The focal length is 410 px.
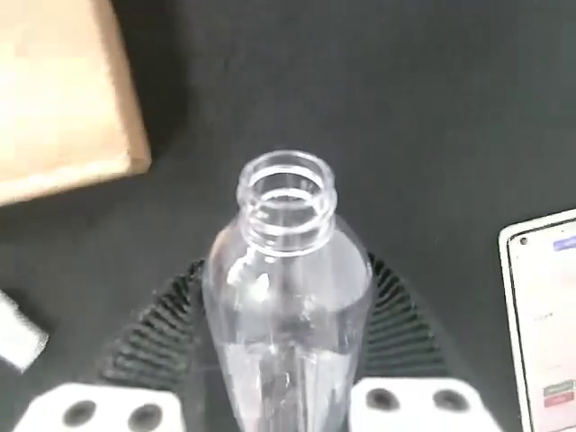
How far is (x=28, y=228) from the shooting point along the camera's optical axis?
23.6 centimetres

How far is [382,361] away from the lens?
0.089 m

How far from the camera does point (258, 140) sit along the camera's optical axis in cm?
24.4

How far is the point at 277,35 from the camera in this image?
0.234 metres

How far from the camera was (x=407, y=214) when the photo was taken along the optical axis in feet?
0.860

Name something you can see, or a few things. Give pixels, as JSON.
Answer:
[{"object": "uncapped bottle", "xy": [286, 193]}]

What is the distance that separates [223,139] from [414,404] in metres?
0.192

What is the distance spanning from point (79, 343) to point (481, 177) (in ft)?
0.892

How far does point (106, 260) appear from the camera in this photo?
0.806ft

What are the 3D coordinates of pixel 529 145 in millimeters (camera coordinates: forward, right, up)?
(262, 157, 42)

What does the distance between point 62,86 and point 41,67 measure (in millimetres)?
14

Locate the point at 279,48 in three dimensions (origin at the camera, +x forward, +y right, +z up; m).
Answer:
(0.236, -0.002, 0.094)

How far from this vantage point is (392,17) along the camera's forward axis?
9.44 inches

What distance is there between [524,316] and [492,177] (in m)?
0.101

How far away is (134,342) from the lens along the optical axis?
91 millimetres
